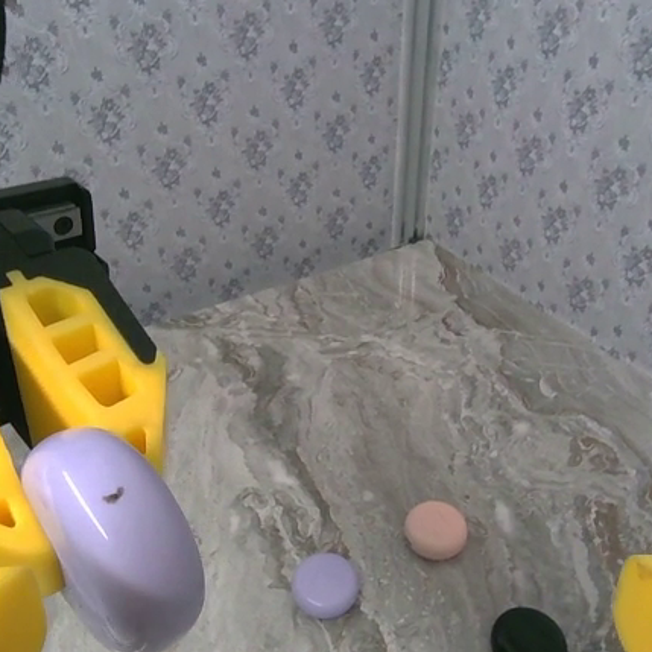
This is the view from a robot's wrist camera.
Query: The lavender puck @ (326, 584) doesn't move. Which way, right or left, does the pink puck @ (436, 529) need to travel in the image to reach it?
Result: left
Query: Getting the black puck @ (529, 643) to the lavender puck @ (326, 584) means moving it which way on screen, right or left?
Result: left
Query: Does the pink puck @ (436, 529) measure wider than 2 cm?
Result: Yes.
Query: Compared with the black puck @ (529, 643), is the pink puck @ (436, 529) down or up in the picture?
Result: up
